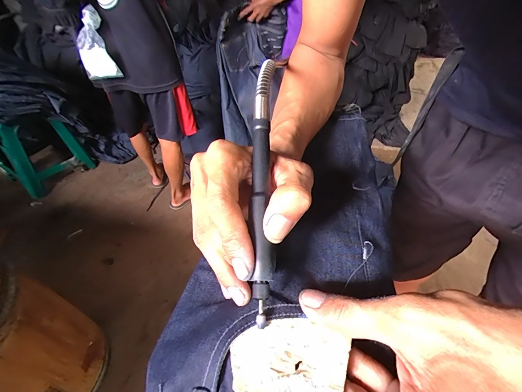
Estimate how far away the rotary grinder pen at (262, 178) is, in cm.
20.8
